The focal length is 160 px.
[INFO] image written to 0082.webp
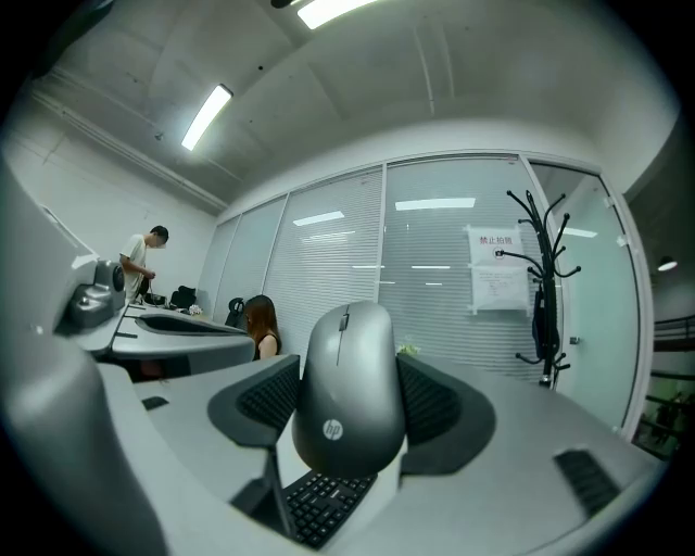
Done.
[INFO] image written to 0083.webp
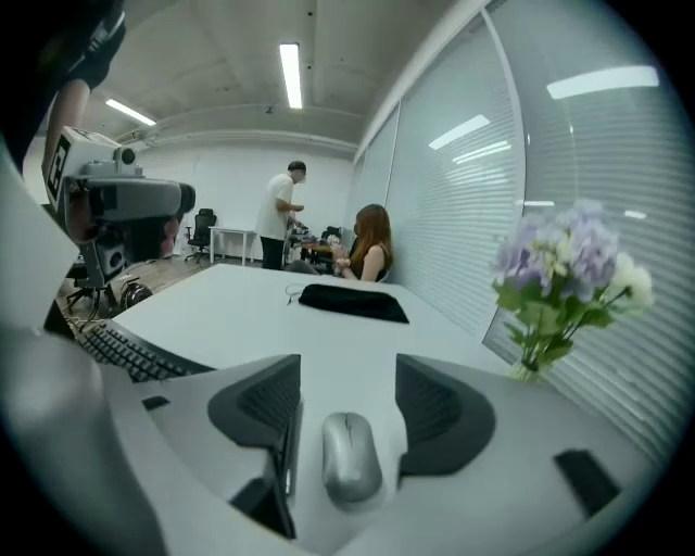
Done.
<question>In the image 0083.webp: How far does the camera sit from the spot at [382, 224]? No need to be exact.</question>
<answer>95 centimeters.</answer>
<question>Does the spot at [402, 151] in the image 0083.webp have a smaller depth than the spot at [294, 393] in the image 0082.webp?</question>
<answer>No.</answer>
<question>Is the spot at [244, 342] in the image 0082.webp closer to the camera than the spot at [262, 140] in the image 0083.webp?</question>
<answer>Yes.</answer>
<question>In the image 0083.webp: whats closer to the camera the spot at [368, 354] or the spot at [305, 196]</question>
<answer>The spot at [368, 354].</answer>
